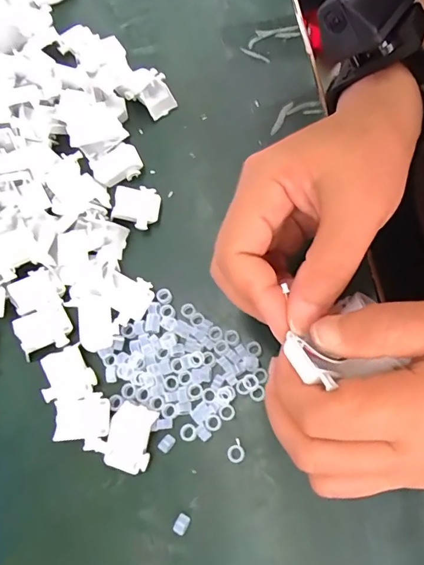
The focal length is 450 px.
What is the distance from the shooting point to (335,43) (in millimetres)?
213

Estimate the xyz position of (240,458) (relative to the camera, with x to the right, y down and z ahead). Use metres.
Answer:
(0.016, 0.095, 0.247)

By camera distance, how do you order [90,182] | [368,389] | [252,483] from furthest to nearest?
[90,182], [252,483], [368,389]

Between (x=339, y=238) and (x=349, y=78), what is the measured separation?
0.113m

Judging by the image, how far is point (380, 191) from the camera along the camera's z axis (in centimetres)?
18.9

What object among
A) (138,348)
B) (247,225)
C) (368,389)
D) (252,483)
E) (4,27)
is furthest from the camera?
(4,27)

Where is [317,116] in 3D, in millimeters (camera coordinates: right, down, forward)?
(76, -120, 313)

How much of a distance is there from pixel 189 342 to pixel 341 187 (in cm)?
13.1

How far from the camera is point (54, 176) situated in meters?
0.310

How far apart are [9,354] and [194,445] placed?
129mm

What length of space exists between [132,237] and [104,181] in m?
0.045

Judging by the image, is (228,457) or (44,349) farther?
(44,349)

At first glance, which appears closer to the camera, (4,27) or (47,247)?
(47,247)

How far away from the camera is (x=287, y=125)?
12.34 inches

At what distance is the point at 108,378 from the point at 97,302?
46mm

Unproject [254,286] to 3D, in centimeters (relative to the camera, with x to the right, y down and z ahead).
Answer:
(1.9, 0.2, 19.2)

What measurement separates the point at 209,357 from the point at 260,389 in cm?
3.5

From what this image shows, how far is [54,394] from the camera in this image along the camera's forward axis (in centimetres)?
26.9

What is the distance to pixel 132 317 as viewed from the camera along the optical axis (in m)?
0.277

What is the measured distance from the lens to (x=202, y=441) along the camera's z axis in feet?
0.825

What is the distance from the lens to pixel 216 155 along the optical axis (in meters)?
0.315

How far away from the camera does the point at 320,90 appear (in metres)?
0.312

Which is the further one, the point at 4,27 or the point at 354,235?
the point at 4,27
